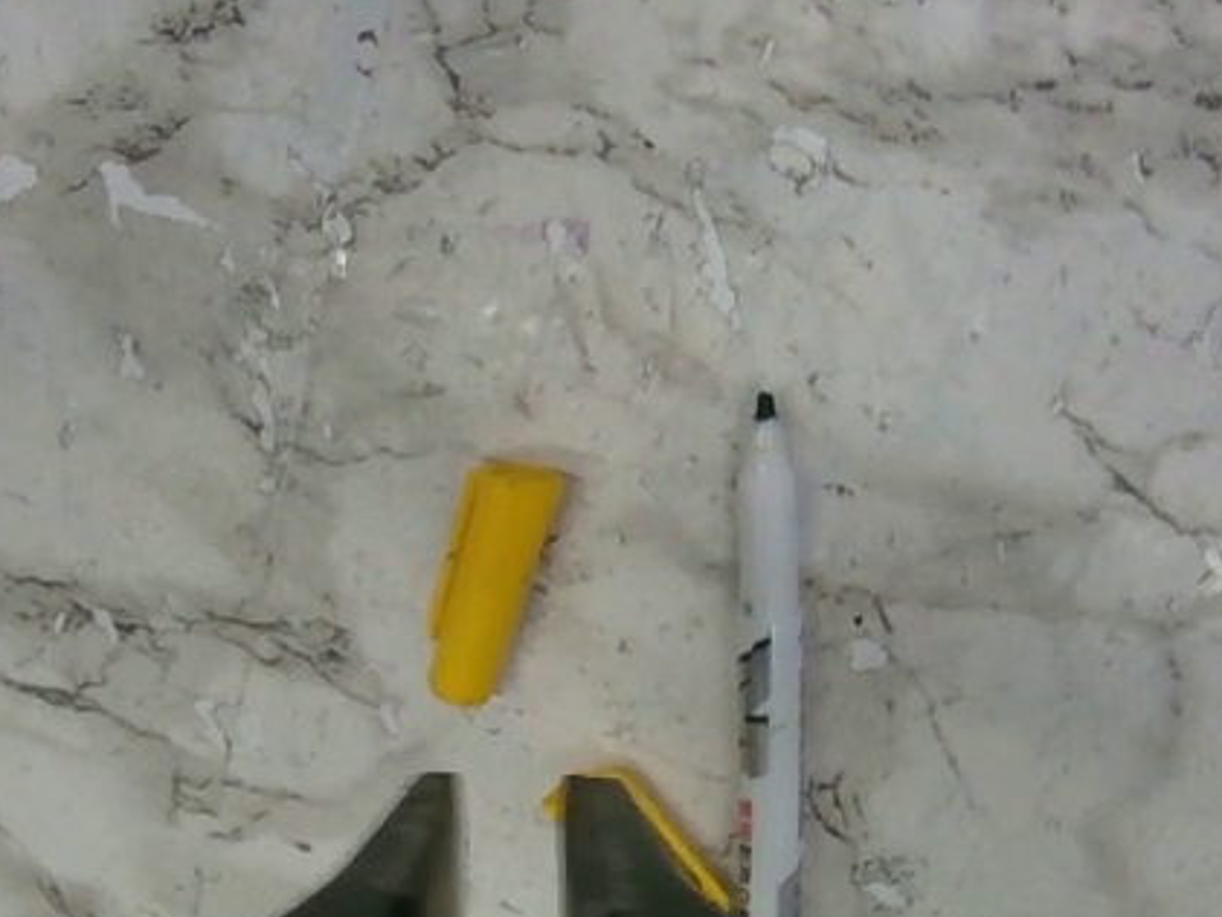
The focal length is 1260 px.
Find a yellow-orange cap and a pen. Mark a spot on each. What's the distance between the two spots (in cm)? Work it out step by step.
Yellow-orange cap: at (509, 488), depth ≈ 18.9 cm
Pen: at (767, 477), depth ≈ 17.8 cm
Offset in the image plane ≈ 3.7 cm
Depth offset = 18.9 − 17.8 = 1.1 cm
Total distance = √(offset in the image plane² + depth offset²) = √(3.7² + 1.1²) = 3.9 cm
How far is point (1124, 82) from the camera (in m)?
0.153
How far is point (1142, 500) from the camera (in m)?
0.174
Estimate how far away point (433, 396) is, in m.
0.193
